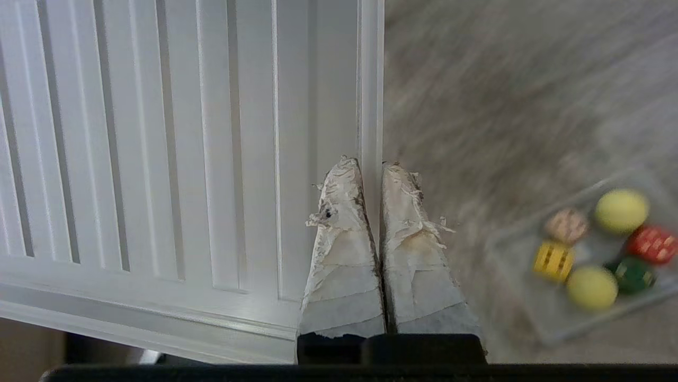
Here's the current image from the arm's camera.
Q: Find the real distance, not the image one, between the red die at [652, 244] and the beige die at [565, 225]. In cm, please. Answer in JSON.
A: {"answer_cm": 12.2}
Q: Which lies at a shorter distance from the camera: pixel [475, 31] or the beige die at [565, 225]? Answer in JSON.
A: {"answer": "beige die at [565, 225]"}
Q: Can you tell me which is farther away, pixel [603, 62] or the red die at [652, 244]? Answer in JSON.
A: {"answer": "pixel [603, 62]"}
